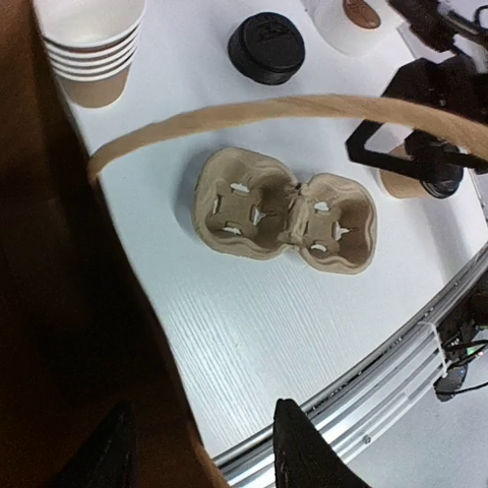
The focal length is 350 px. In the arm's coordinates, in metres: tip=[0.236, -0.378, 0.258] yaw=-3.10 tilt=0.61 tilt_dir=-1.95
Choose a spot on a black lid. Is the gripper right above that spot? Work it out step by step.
Black lid: pixel (265, 46)
Where the gripper would land: (138, 317)
Error right in the picture ~ 0.127 m
Error up in the picture ~ 0.303 m
Picture right, in the arm's axes = (cos(yaw), sin(yaw)) = (cos(-3.10), sin(-3.10)) = (-0.999, -0.042)
Picture up, in the arm's axes = (-sin(yaw), cos(yaw)) = (0.042, -0.999)
Move = error right * picture right + error up * picture up = 0.127 * (-0.999, -0.042) + 0.303 * (0.042, -0.999) = (-0.114, -0.308) m
New position = tip + move = (0.236, -0.378) + (-0.114, -0.308) = (0.122, -0.686) m
Distance to move = sqrt((-0.114)**2 + (-0.308)**2) = 0.328 m
Lined up (within 0.02 m)? 0.328 >= 0.02, so no
